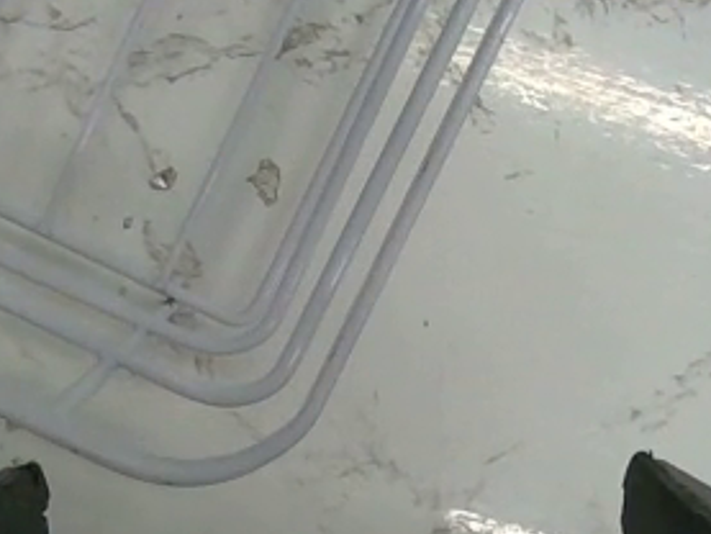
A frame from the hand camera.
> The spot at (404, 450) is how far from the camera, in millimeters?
The depth is 252 millimeters.
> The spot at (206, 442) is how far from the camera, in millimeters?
The depth is 250 millimeters.
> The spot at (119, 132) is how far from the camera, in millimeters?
The depth is 250 millimeters.
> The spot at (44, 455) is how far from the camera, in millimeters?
The depth is 247 millimeters.
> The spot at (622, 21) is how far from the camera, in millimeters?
The depth is 258 millimeters.
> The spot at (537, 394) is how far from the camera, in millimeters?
The depth is 255 millimeters.
